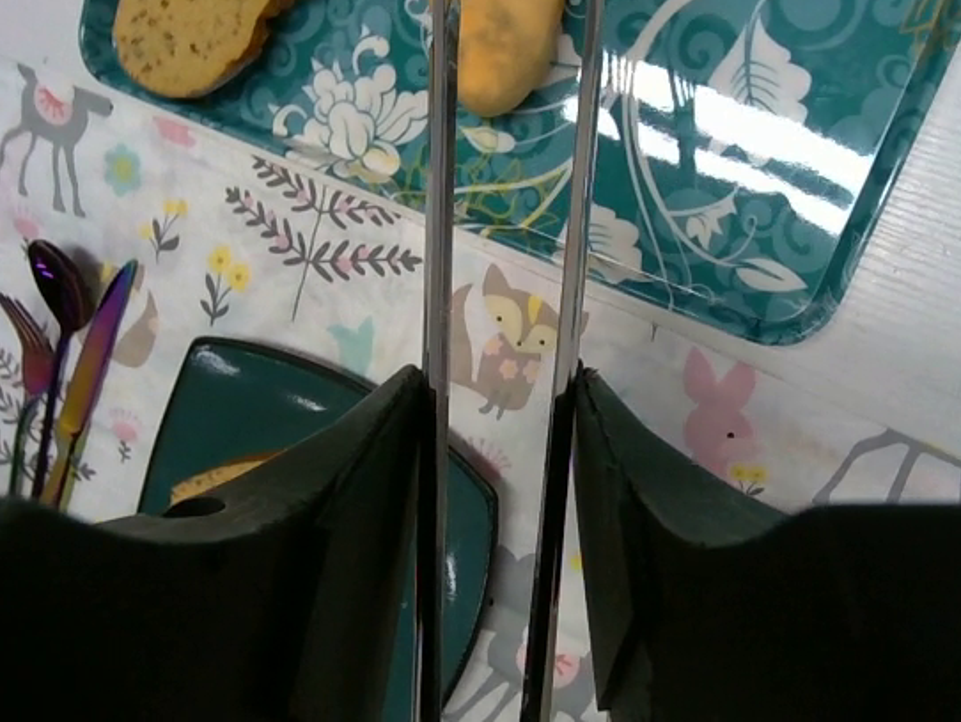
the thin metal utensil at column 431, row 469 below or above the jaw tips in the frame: below
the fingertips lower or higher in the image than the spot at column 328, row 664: higher
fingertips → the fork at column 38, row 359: 36.7 cm
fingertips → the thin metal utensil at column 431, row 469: 2.3 cm
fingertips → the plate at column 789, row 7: 19.4 cm
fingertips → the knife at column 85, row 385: 33.6 cm
